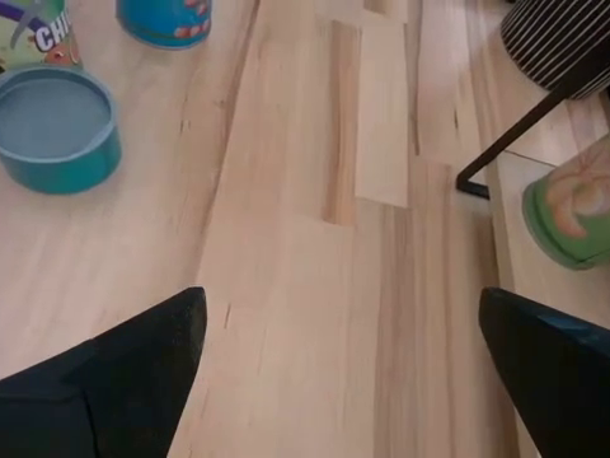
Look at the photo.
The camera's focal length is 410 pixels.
### gripper to the shelved can at (168, 23) move?? left right up down fwd back
Left 10.9 centimetres; up 9.0 centimetres; forward 21.6 centimetres

